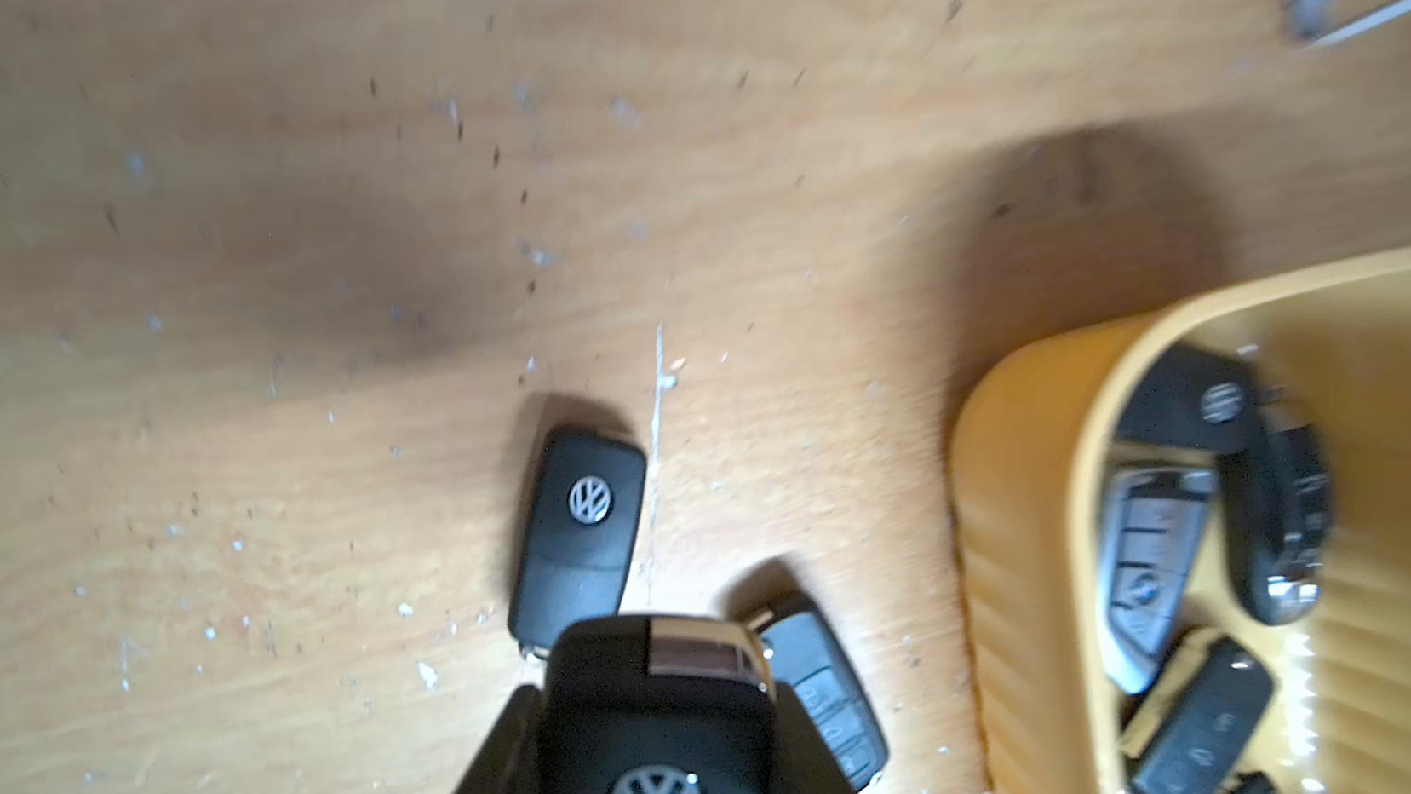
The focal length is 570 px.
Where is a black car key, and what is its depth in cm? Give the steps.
Location: (589, 483)
Edges: (524, 533), (631, 557)
Apparent size = √((631 − 524)² + (557 − 533)²) = 110 px
Actual size ≈ 3.2 cm
Depth = focal length × actual size ÷ apparent size = 570 × 3.2 ÷ 110 = 16.6 cm
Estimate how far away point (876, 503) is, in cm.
20.0
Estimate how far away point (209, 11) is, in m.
0.162
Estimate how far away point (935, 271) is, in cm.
19.9
